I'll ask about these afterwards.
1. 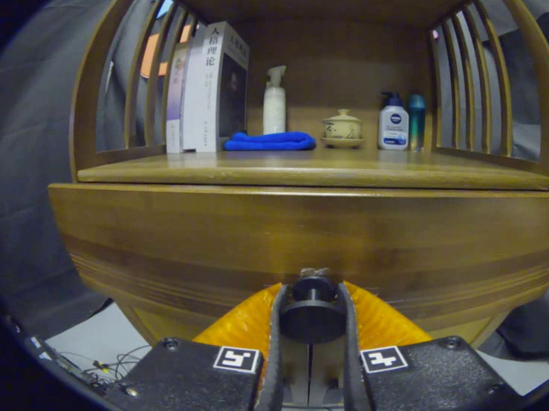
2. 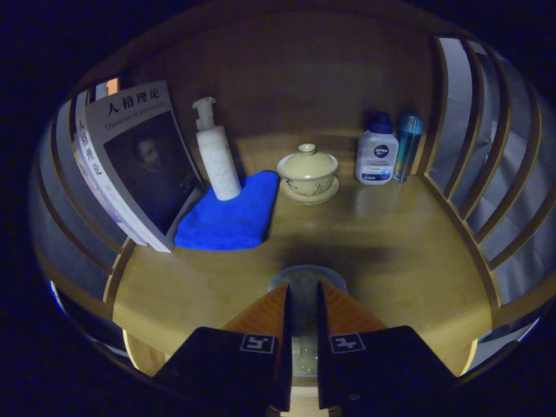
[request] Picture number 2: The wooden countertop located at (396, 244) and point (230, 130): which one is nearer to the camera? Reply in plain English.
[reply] The wooden countertop located at (396, 244) and point (230, 130) differ in depth, and the closer of them is the wooden countertop located at (396, 244).
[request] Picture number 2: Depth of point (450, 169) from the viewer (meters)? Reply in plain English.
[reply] The distance from the camera to point (450, 169) is 0.191m.
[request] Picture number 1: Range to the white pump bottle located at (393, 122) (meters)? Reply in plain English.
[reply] The camera depth at the white pump bottle located at (393, 122) is 0.424m.
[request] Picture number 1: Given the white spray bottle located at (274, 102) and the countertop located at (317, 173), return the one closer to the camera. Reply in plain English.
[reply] Of the white spray bottle located at (274, 102) and the countertop located at (317, 173), the shallower in depth is the countertop.
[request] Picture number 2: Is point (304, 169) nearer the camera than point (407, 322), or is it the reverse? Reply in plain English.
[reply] Of point (304, 169) and point (407, 322), the shallower in depth is point (407, 322).
